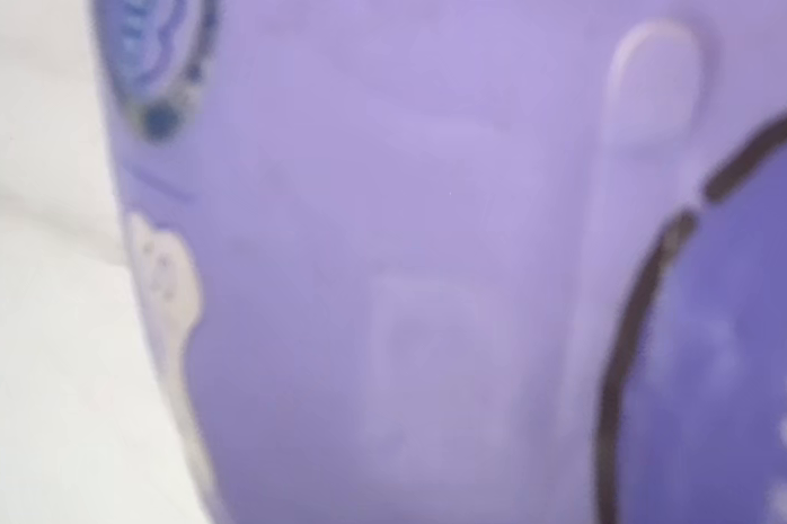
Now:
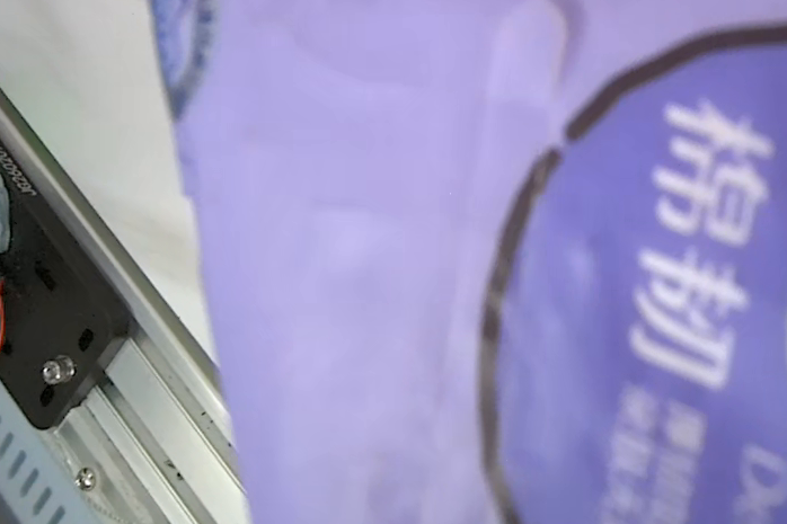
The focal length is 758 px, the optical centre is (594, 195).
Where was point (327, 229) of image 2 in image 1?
moved
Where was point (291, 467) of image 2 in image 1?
moved
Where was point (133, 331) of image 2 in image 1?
out of view
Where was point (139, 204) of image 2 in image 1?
out of view
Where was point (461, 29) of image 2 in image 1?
moved
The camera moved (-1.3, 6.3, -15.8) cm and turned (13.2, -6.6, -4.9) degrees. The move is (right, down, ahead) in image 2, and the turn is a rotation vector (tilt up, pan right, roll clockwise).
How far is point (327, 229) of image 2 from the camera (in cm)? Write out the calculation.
Match in image 1: it moved, so can't triangulate
Depth by eye: about 5.8 cm
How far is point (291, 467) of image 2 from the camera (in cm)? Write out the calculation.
Match in image 1: it moved, so can't triangulate
Depth by eye: about 6.0 cm
